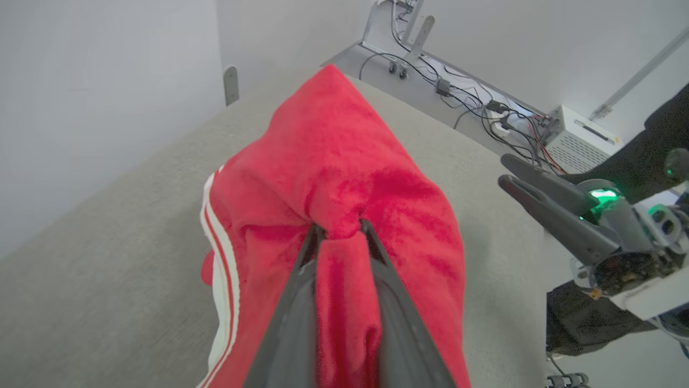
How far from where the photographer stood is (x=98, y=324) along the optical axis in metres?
0.197

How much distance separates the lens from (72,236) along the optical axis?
235 millimetres

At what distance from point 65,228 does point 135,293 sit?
10.2 centimetres

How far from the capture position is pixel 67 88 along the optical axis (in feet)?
0.900

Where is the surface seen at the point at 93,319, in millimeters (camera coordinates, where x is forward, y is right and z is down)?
(198, -194, 104)

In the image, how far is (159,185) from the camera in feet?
0.955

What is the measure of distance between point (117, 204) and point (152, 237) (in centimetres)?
5.8

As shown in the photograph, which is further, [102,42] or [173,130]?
[173,130]

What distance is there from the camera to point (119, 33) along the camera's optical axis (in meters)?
0.290

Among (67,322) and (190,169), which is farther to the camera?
(190,169)

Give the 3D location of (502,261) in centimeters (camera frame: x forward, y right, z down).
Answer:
(36.3, 22.1, 10.3)

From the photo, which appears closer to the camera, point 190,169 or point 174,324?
point 174,324

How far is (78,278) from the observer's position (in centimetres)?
21.4

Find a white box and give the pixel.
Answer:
(578, 143)

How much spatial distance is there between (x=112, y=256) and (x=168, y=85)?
0.262 meters

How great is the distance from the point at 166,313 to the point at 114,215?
12.0cm

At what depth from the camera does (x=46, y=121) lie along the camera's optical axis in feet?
0.895

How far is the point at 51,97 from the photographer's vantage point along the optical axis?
10.47 inches
